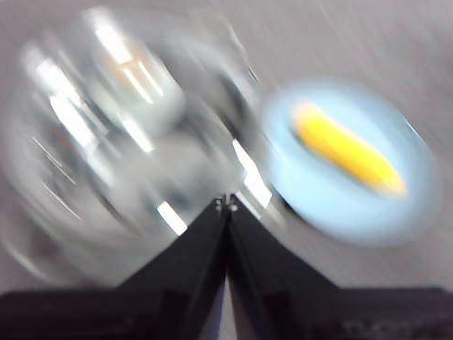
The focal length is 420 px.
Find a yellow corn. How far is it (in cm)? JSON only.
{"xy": [328, 139], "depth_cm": 50.7}
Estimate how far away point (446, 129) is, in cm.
55.5
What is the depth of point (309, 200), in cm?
48.7
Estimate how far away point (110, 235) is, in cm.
32.7
